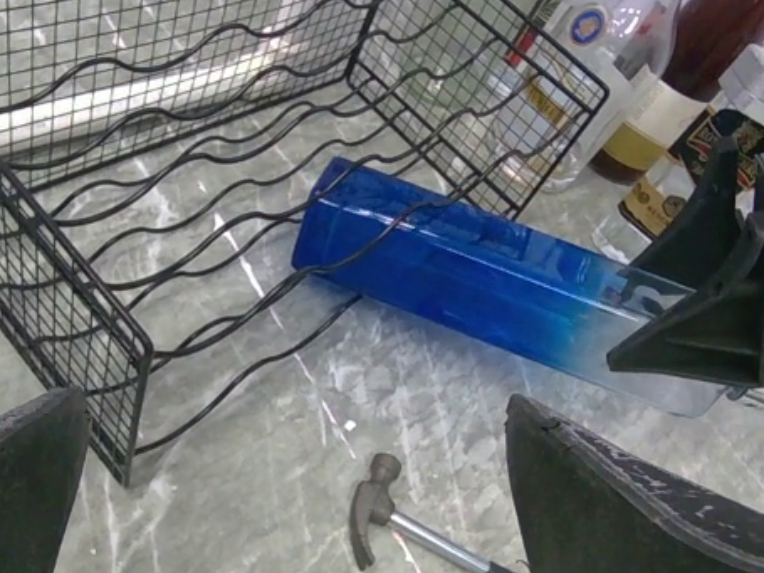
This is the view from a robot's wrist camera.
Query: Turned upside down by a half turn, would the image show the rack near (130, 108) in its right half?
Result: yes
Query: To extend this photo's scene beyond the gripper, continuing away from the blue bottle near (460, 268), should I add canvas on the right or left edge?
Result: left
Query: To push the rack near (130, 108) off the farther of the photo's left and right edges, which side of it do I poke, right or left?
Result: left
